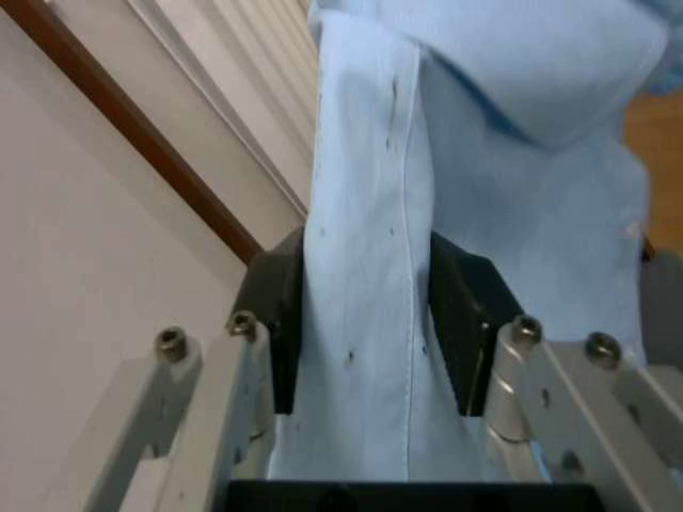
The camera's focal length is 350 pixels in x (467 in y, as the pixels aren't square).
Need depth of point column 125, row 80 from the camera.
Somewhere near 29.1 inches.
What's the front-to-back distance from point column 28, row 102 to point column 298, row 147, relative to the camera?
15.9 inches farther.
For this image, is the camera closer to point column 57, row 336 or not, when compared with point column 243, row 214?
Yes
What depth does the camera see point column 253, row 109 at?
35.8 inches from the camera.
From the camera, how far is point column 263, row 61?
It's about 33.5 inches away.
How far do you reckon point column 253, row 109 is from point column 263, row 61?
About 3.9 inches.
